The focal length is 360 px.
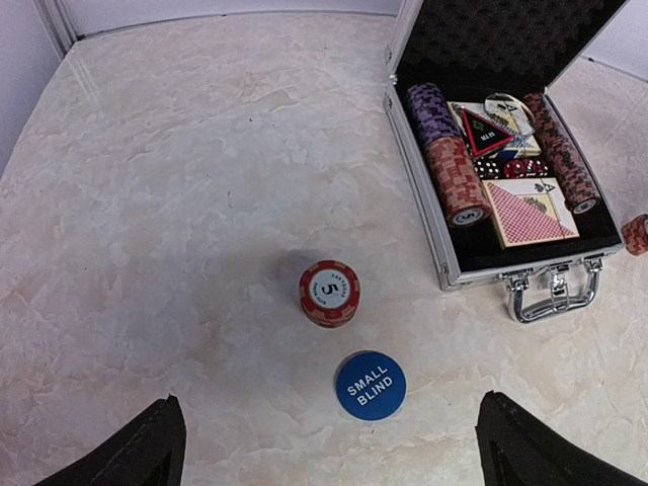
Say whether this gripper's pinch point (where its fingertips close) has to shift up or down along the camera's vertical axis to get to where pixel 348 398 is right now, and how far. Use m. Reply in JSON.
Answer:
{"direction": "down", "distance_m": 0.055}

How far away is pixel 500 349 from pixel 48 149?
1.611ft

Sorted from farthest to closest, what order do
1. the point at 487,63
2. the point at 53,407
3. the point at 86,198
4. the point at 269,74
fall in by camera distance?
the point at 269,74
the point at 487,63
the point at 86,198
the point at 53,407

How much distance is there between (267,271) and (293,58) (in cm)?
26.2

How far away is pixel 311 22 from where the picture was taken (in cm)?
41.7

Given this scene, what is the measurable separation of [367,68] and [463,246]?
9.40 inches

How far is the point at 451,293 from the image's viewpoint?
0.268m

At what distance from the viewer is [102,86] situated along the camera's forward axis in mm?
352

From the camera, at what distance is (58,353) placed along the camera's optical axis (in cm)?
22.4

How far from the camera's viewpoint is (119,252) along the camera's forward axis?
0.265 m

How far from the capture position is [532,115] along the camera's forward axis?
0.321 metres

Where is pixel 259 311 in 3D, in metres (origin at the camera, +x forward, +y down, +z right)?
(0.254, 0.049, -0.047)

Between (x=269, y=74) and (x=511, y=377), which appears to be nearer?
(x=511, y=377)

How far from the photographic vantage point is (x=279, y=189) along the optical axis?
11.76 inches

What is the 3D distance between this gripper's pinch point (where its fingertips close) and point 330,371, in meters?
0.149

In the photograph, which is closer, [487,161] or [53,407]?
[53,407]

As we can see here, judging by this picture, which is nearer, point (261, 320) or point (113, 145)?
point (261, 320)

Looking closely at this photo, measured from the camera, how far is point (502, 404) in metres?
0.081

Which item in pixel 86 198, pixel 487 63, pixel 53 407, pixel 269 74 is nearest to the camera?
pixel 53 407

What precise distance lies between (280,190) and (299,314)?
4.19 inches

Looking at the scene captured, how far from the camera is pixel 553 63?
1.012 feet

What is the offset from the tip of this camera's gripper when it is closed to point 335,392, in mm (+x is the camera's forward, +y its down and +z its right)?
(138, 52, 6)

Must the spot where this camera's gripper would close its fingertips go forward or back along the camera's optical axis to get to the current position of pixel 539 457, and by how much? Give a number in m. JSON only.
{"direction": "back", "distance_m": 0.035}

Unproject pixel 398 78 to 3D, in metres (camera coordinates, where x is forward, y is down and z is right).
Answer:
(0.318, -0.160, 0.071)

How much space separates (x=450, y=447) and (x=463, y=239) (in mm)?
162

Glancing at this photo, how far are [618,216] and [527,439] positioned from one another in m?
0.395

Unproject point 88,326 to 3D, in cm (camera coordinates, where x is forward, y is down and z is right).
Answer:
(23.7, 6.6, -18.8)
